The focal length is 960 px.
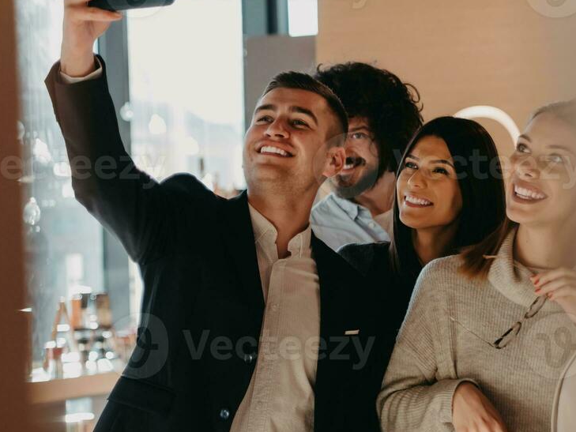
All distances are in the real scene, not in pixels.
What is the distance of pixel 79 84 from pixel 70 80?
16 millimetres

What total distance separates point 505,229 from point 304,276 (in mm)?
346

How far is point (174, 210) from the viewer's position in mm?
1673

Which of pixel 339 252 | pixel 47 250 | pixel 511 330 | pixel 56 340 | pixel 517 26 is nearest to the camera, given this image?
pixel 511 330

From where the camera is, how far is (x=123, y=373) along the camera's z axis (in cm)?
162

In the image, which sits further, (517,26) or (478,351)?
(517,26)

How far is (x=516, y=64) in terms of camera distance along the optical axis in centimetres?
332

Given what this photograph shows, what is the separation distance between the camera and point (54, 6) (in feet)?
17.8

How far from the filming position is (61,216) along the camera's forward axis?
596 cm

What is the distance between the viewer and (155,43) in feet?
20.4

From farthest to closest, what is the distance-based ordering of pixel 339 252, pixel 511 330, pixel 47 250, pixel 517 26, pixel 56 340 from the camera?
pixel 47 250
pixel 56 340
pixel 517 26
pixel 339 252
pixel 511 330

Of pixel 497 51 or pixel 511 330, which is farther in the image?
pixel 497 51

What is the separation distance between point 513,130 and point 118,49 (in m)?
3.50

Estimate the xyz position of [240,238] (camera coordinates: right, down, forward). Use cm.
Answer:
(-8, 4, 167)

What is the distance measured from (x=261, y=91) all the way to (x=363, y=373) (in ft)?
9.17

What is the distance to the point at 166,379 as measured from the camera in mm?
1576

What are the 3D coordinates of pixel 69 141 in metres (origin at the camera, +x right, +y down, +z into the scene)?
(-0.35, -0.12, 1.52)

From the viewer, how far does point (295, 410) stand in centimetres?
163

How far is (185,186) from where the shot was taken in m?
1.71

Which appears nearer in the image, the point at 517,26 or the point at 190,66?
the point at 517,26

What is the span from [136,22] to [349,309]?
4.81 meters

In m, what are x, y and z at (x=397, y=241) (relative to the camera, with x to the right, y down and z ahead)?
(0.20, 0.05, 1.80)

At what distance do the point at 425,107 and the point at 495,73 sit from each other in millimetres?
257
